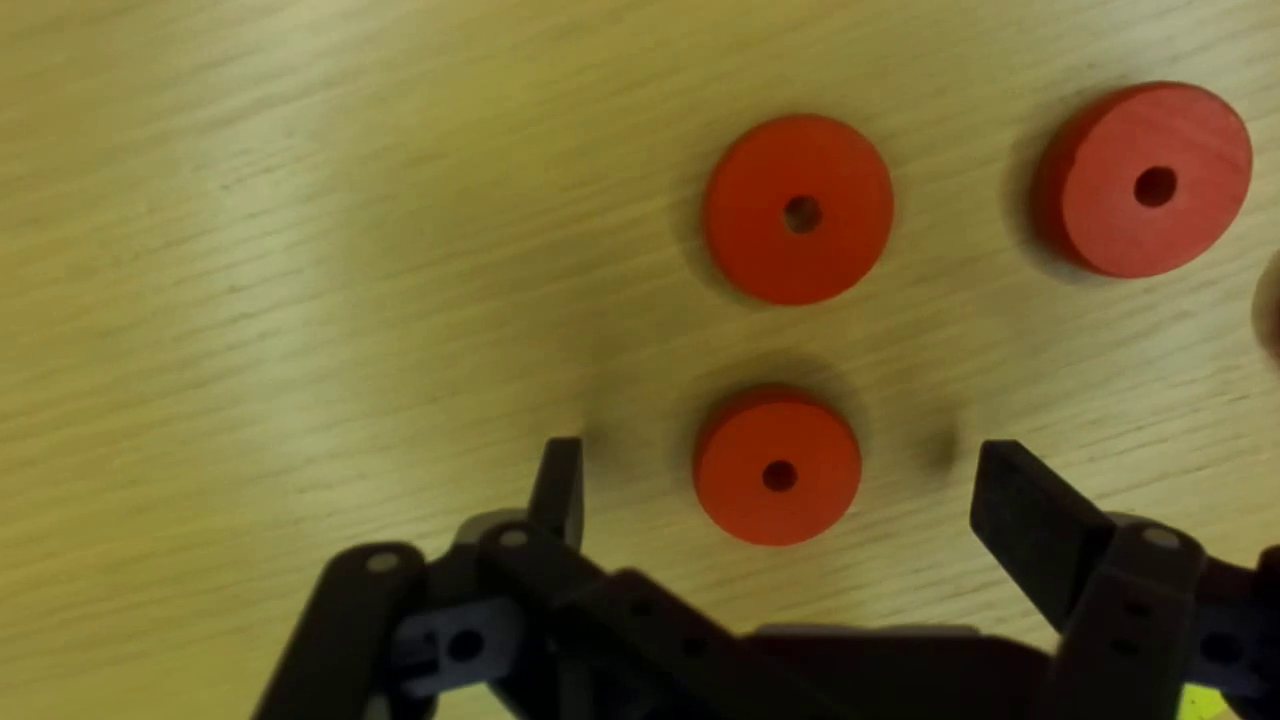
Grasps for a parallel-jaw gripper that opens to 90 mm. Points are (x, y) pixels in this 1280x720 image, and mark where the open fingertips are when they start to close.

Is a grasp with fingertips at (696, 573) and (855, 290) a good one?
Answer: No

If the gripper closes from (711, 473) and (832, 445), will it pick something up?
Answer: No

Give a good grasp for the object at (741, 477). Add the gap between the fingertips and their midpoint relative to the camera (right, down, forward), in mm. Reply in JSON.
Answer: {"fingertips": [[651, 500], [896, 417]], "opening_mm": 59, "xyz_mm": [29, 22, 168]}

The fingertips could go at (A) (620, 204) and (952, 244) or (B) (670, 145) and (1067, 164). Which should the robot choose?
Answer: A

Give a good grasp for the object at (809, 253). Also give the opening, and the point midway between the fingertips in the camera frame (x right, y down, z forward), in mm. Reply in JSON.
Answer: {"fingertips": [[710, 329], [876, 73]], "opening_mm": 60, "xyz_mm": [30, -32, 150]}

